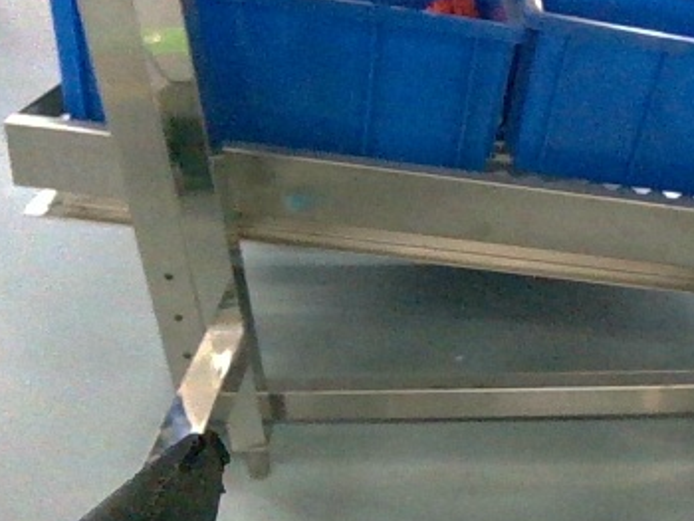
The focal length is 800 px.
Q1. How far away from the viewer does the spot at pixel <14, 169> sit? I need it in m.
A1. Close to 0.867 m.

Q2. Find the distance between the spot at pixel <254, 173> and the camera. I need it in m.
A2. 0.838 m.

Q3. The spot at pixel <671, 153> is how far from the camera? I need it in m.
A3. It's roughly 0.839 m from the lens.

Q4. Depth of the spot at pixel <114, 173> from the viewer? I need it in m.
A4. Its depth is about 0.849 m.

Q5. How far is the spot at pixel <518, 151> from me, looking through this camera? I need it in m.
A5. 0.853 m or so.

